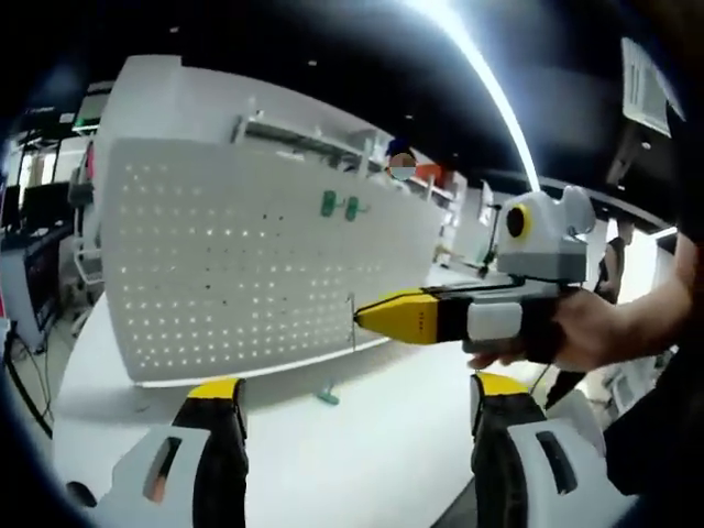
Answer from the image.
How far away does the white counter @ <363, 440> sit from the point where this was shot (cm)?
28.4 centimeters.
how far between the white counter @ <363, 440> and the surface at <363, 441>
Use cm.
0.2 centimeters.
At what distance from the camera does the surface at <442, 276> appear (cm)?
165.6 centimeters.
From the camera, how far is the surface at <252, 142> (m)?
2.203 meters.
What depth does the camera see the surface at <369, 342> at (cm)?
56.4 centimeters.
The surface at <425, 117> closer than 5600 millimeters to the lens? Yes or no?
Yes.
